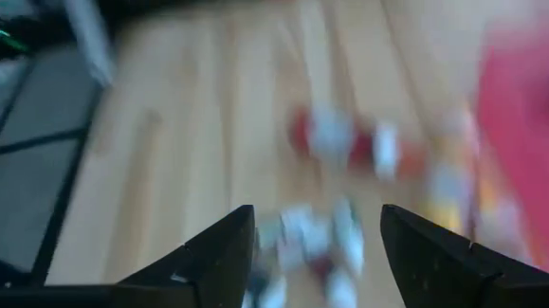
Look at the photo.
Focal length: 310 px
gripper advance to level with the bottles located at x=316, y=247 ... 11 centimetres
